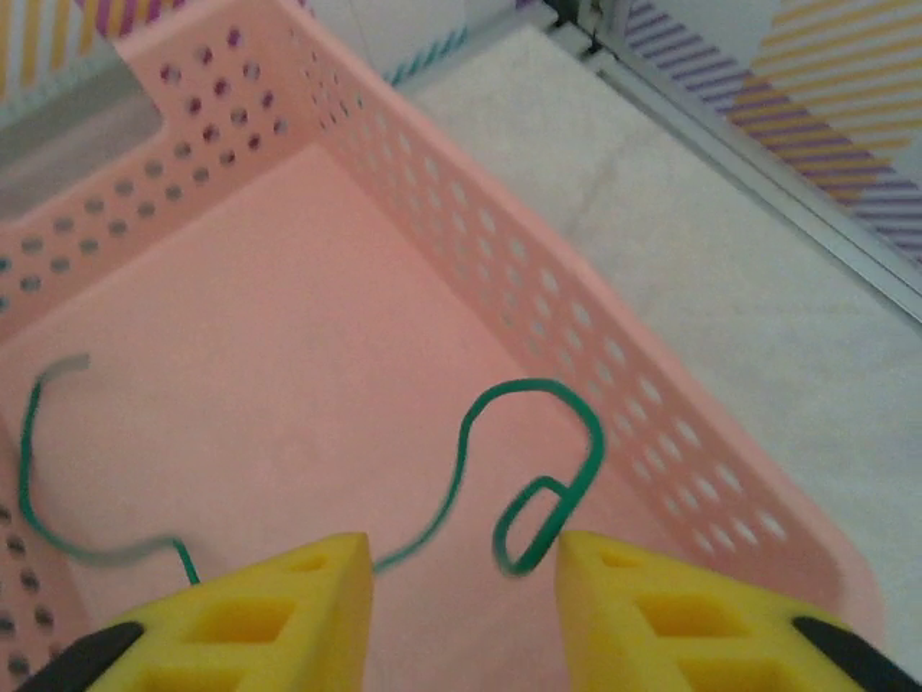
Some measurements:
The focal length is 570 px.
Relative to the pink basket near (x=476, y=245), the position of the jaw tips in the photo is lower.
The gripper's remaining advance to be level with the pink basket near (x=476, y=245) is 12.7 cm.
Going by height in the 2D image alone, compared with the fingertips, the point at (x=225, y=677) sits lower.
